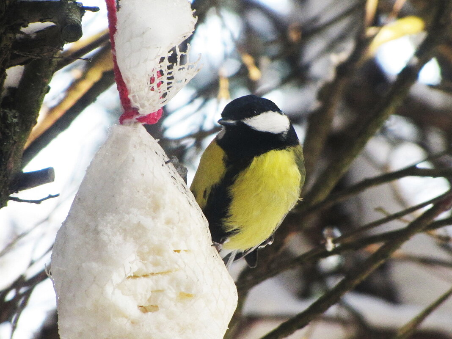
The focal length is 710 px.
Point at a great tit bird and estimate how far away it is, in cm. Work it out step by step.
Pixel: (250, 176)
Edges: (230, 263), (262, 97)
Size in pixels = sqrt((262 - 230)^2 + (263 - 97)^2) = 169 px
Actual size: about 8.7 cm
Depth = focal length * actual size / size in pixels = 710 * 8.7 / 169 = 36.6 cm
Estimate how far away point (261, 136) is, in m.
0.374
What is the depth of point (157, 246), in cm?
27.7
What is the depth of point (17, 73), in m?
0.296
